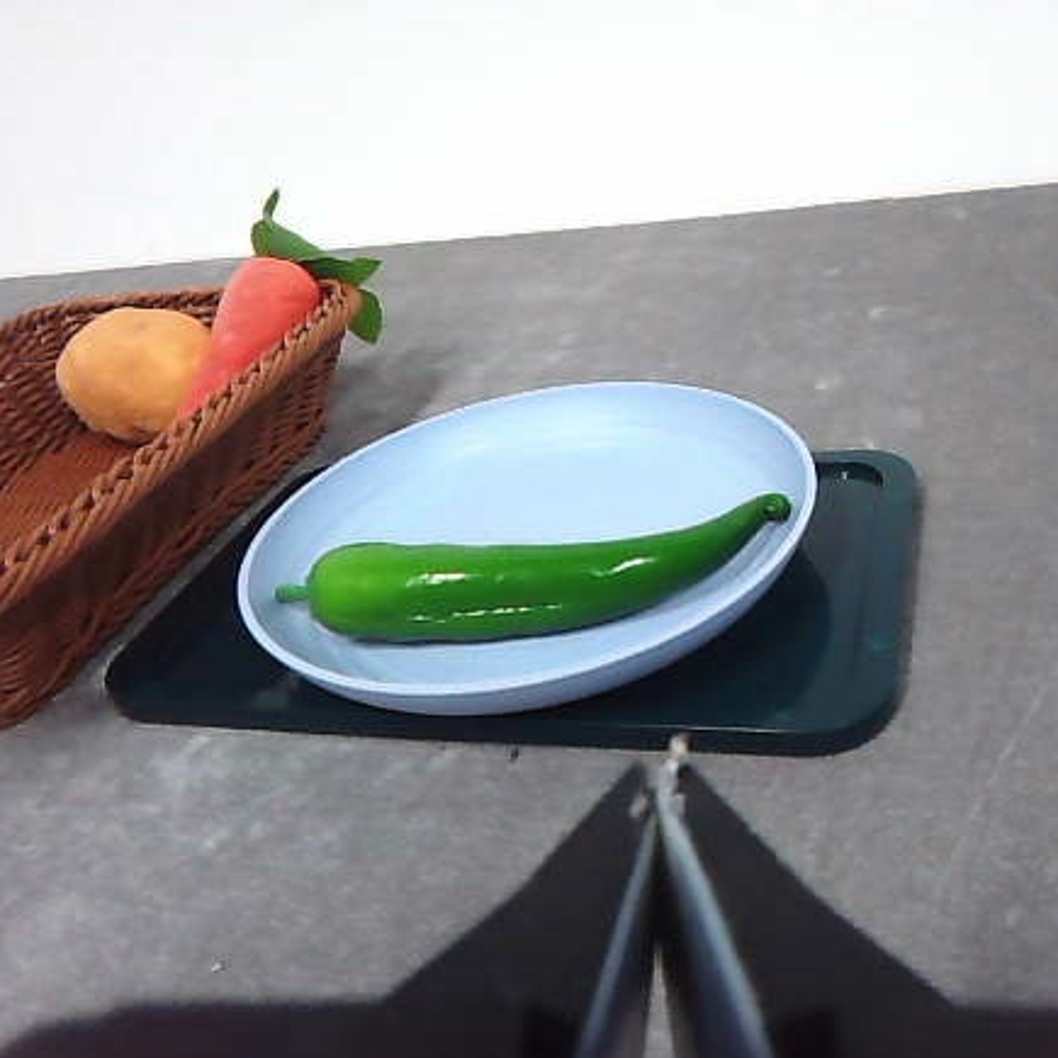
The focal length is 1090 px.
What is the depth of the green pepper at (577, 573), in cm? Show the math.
True size ≈ 13.7 cm
Edge pixels: (308, 606), (734, 555)
Size in the image = √((734 - 308)² + (606 - 555)²) = 429 px
Distance from the camera = focal length × true size / size in the image = 1090 × 13.7 / 429 = 34.8 cm
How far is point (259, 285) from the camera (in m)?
0.484
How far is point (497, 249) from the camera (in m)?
0.746
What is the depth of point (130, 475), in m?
0.380
